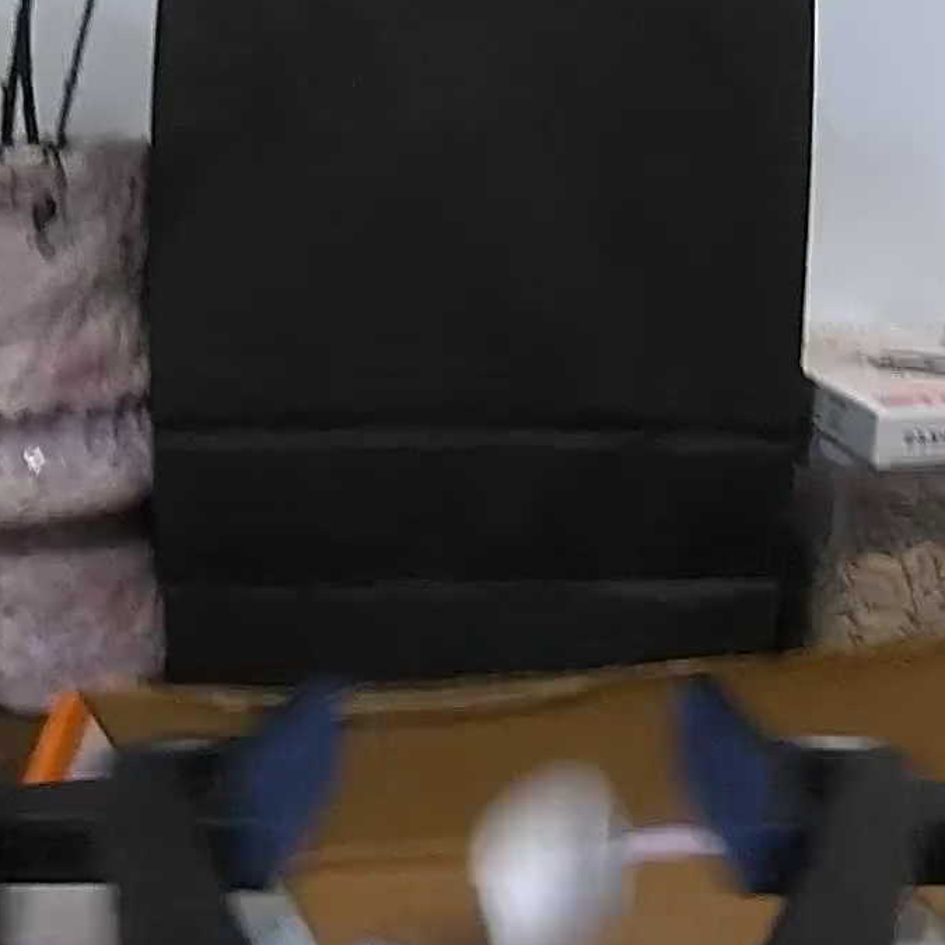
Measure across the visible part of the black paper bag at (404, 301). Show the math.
Real span ≈ 25.0 cm
Edge pixels: (147, 301), (802, 301)
Span in the image = 802 − 147 = 655 px
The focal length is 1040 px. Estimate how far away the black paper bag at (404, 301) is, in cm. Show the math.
Distance = focal length × real span / span in the image = 1040 × 25.0 / 655 = 39.7 cm
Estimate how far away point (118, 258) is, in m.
0.381
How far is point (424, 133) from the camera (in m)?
0.371
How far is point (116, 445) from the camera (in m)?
0.392
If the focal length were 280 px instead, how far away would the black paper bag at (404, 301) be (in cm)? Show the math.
Distance = focal length × real span / span in the image = 280 × 25.0 / 655 = 10.7 cm
